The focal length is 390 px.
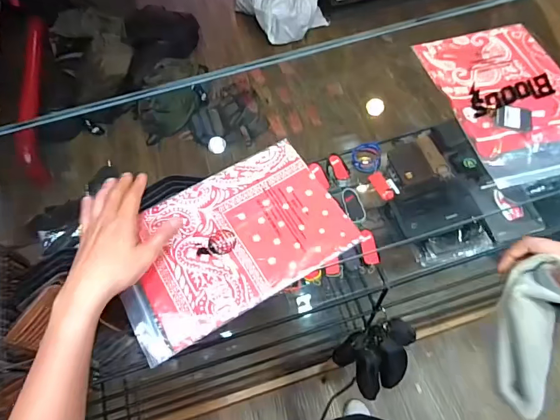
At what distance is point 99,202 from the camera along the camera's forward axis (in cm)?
48.8

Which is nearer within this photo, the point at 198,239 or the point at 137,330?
the point at 137,330

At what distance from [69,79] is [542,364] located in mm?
2547

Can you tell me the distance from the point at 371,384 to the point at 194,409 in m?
0.738

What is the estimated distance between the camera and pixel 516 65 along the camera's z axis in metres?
0.635

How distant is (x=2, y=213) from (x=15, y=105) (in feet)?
2.231

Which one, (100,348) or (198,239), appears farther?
(100,348)

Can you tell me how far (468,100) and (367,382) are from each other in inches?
29.14

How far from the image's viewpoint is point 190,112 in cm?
210.5

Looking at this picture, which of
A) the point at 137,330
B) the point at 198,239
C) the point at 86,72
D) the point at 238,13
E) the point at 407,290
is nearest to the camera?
the point at 137,330

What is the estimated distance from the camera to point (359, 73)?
84.20 inches

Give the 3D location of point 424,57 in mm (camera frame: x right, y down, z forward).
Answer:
(248, -262, 668)

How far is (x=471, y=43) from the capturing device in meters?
0.668

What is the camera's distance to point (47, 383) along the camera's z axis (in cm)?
36.7

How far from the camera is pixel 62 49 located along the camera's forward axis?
2360 mm

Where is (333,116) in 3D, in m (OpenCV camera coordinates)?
(0.298, -0.519, 2.155)

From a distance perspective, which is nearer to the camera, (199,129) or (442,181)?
(442,181)

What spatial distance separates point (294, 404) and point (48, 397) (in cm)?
123.1

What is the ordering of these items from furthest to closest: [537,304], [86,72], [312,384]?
[86,72] > [312,384] > [537,304]

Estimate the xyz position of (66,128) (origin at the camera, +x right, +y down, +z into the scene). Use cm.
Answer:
(-117.0, -45.0, 214.0)

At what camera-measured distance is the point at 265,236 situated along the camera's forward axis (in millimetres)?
516

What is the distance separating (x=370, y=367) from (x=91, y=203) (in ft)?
2.644

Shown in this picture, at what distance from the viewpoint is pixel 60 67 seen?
7.216ft
